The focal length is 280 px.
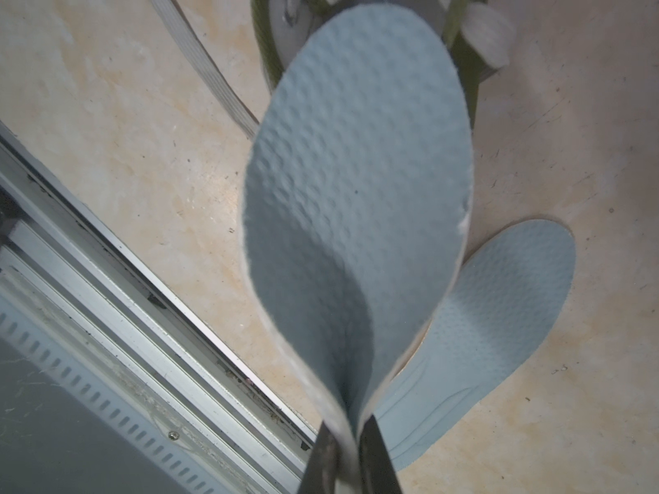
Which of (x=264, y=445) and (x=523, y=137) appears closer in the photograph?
(x=523, y=137)

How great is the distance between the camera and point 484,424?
0.225 metres

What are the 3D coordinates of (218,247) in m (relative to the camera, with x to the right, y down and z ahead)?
(-0.085, 0.001, 0.222)

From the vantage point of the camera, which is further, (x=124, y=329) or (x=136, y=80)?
(x=124, y=329)

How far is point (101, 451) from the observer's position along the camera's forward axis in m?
0.295

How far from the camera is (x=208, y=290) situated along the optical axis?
0.767ft

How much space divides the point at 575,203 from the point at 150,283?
1.055 feet

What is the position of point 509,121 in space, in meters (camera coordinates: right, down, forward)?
(0.112, -0.073, 0.167)

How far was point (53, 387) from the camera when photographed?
27.9 centimetres

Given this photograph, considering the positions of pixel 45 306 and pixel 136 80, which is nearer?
pixel 136 80

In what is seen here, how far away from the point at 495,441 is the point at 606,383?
0.324ft

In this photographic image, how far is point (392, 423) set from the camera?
230 millimetres

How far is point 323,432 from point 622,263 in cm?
22.9

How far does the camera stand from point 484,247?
0.614 ft

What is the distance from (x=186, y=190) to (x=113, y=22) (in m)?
0.101

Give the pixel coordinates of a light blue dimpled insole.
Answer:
(356,192)

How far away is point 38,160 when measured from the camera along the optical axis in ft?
0.746

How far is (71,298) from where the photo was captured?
252 millimetres
